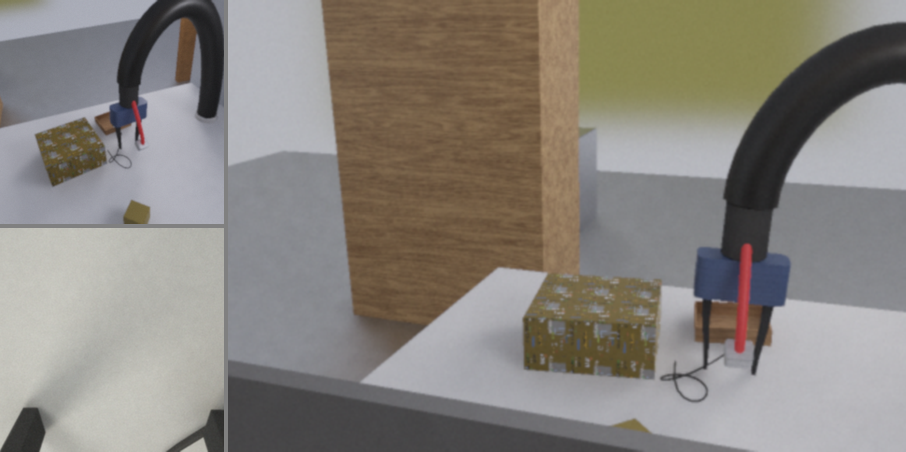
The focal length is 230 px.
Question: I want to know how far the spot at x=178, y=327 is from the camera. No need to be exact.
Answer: Approximately 7cm

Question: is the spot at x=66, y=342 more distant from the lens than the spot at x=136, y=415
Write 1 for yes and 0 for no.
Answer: 0

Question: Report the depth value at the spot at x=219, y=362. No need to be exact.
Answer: Approximately 8cm

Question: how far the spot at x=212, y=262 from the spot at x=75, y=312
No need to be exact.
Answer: Approximately 4cm

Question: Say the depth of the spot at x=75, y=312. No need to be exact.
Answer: Approximately 7cm

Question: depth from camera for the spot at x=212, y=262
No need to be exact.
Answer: Approximately 6cm

